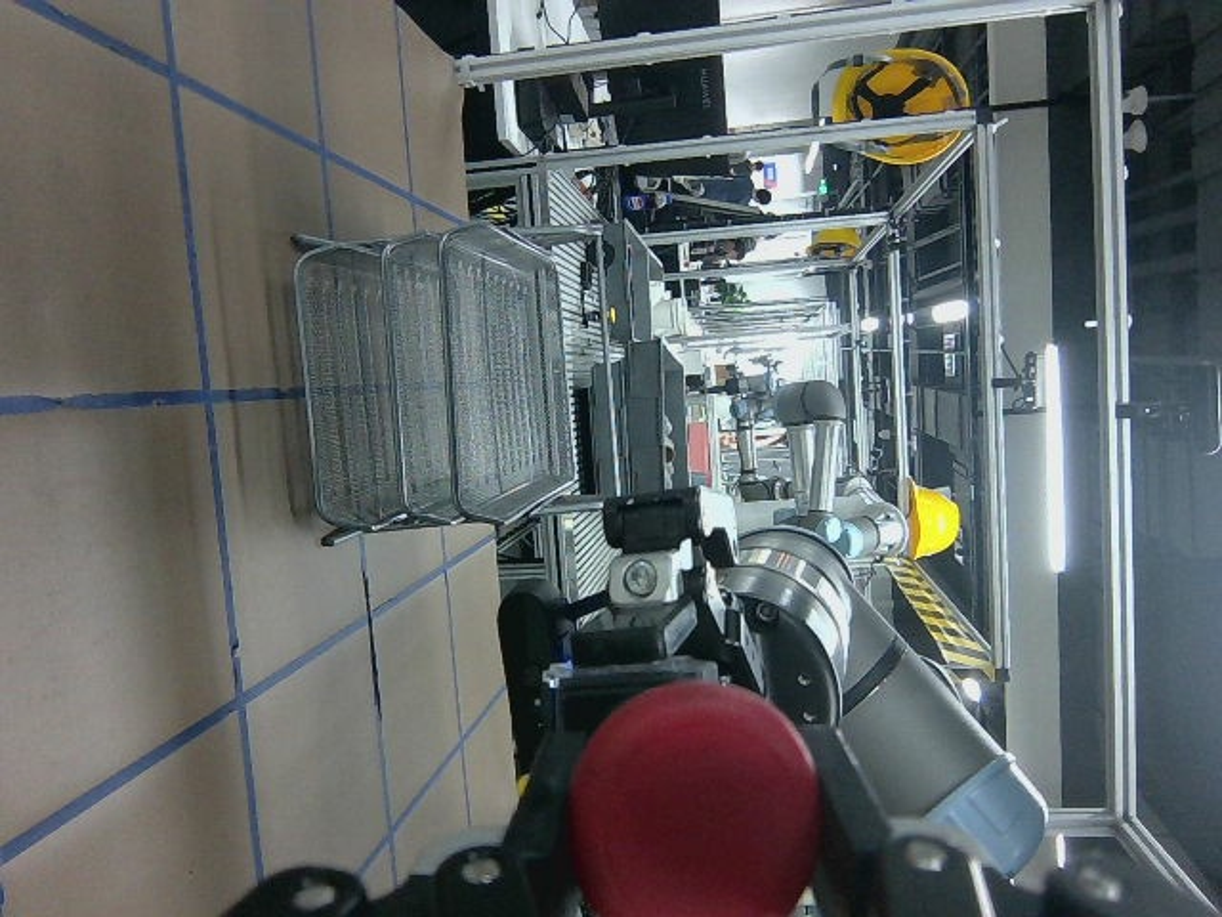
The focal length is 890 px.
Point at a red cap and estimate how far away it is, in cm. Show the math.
Position in the image: (694, 807)
Edges: (571, 799), (818, 799)
Apparent size = 818 − 571 = 247 px
Real size ≈ 3.2 cm
Depth = focal length × real size / apparent size = 890 × 3.2 / 247 = 11.5 cm
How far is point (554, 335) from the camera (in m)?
1.02
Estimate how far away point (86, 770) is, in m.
0.52
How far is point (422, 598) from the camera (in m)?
1.04
